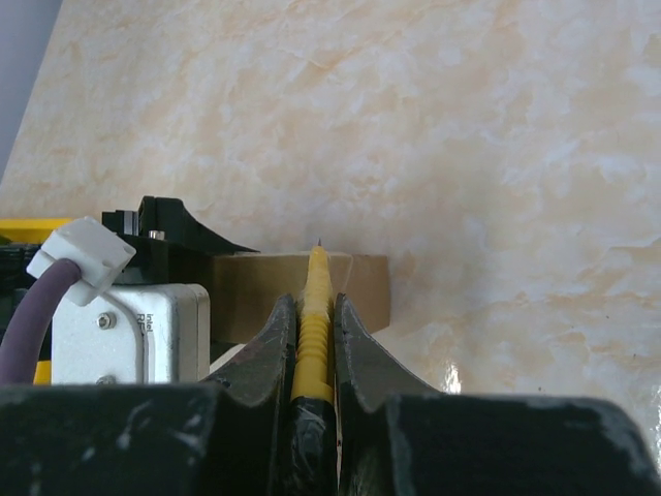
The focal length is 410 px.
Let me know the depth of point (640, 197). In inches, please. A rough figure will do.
9 inches

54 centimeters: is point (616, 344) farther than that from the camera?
No

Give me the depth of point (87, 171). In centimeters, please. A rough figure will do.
52 centimeters

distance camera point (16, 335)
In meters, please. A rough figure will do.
0.09 meters

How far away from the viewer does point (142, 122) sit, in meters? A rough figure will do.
0.49 meters

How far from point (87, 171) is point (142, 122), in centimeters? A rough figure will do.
11 centimeters

